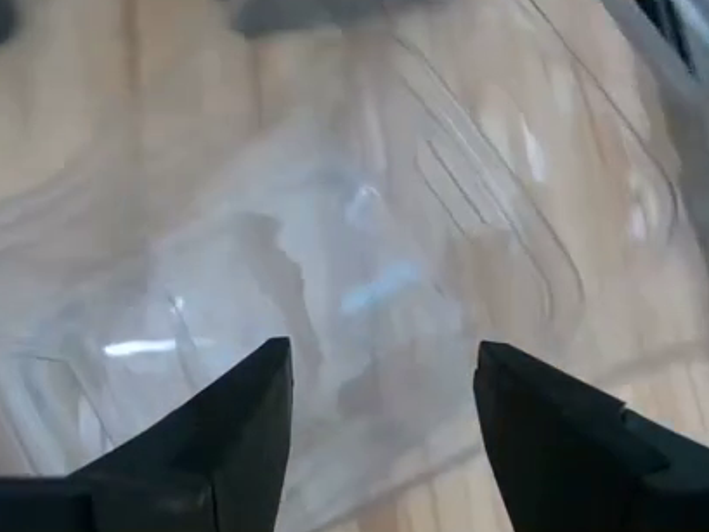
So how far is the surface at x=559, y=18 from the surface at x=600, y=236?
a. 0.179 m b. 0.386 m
a.
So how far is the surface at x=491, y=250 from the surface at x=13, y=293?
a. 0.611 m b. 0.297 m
b.
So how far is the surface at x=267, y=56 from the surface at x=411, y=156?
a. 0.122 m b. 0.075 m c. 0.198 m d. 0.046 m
a.
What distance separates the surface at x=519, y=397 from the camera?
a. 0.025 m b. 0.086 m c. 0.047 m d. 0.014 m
b.
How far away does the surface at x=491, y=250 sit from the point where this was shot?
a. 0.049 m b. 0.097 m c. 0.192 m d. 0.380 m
d.
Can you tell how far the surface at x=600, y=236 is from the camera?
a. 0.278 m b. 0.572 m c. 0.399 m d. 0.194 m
c.
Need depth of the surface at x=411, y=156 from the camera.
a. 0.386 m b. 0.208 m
a.
